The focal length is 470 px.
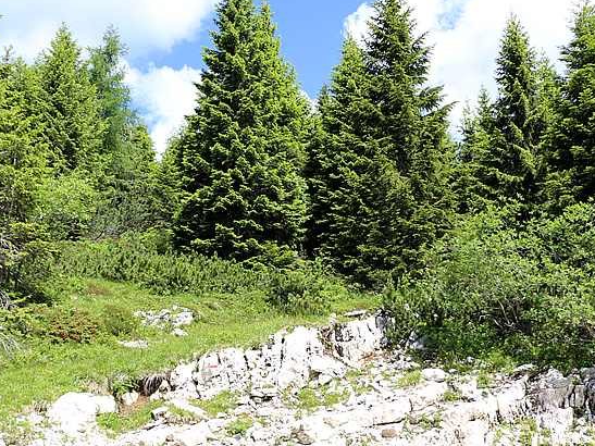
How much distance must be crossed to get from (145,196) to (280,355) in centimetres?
1929

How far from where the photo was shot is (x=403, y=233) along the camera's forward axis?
20.1m

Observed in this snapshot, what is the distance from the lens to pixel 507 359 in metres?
13.6

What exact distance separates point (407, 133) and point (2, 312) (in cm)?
1707

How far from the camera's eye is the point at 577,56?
20.5m

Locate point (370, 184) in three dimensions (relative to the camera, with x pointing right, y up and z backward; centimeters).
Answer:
(316, 165, -2081)

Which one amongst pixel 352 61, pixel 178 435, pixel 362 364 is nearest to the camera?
pixel 178 435

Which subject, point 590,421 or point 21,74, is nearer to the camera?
point 590,421

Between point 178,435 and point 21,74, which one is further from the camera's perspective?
point 21,74

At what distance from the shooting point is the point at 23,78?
2388 centimetres

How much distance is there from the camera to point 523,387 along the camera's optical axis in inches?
481

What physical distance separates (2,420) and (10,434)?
1.79 ft

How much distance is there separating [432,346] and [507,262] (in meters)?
3.49

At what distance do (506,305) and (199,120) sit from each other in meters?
16.2

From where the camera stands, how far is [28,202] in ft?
52.0

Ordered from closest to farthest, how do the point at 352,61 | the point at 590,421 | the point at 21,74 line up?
1. the point at 590,421
2. the point at 21,74
3. the point at 352,61

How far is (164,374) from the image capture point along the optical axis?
1253 centimetres

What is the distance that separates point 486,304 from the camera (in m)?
15.3

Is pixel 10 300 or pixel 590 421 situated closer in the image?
pixel 590 421

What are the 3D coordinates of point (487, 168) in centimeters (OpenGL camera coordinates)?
(862, 245, -2198)

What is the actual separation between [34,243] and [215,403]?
28.5ft

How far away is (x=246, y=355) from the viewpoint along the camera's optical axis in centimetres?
1354

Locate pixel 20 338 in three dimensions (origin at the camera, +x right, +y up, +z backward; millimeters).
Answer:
(-8498, -3553, -13634)
